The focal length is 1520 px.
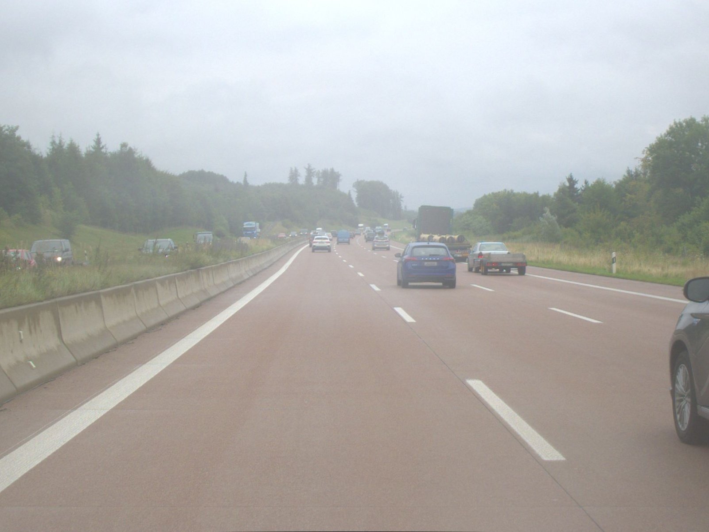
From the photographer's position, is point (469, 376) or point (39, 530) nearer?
point (39, 530)

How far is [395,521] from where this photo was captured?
8379 mm

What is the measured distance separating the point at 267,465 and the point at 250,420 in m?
2.60

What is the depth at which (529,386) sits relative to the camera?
1628cm

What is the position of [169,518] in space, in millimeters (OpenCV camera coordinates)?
(-1020, 1377, 8343)

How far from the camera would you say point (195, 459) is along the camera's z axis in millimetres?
10621

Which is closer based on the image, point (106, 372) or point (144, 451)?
point (144, 451)

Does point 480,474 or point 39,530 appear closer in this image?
point 39,530

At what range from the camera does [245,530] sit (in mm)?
8076

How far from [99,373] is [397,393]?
13.0ft

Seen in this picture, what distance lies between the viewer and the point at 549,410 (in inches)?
538

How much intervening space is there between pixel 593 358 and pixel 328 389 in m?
5.34

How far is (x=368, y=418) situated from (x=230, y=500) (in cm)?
442

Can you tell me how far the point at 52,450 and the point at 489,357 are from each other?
9729mm

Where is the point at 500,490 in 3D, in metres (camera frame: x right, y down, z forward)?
(0.90, 1.37, 9.35)

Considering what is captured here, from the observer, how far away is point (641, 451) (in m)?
11.3

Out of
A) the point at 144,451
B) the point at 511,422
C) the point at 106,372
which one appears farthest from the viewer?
the point at 106,372

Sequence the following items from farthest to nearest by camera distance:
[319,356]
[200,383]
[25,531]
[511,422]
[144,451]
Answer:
[319,356] → [200,383] → [511,422] → [144,451] → [25,531]

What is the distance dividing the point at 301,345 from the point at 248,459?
11.7 m

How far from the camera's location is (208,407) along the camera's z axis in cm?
1397

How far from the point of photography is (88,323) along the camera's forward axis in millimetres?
19144

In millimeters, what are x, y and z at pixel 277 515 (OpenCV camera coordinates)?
(-430, 1387, 8512)

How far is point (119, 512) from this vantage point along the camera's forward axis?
857 cm
